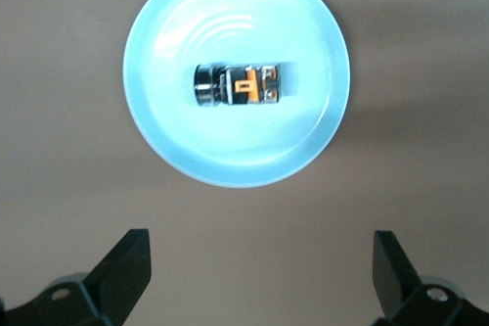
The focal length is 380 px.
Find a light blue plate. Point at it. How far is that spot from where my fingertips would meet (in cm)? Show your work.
Where the fingertips would meet: pixel (262, 251), depth ≈ 16.4 cm
Light blue plate: pixel (227, 11), depth ≈ 30.9 cm
Forward = object depth − fingertip depth = 30.9 − 16.4 = 14.5 cm
Right of the fingertips ≈ -3.7 cm
Down from the fingertips ≈ -14.1 cm
Straight-line distance = √(forward² + right² + down²) = √(14.5² + (-3.7)² + (-14.1)²) = 20.6 cm
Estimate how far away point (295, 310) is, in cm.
37.0
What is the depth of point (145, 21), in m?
0.30
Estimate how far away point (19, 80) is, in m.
0.33
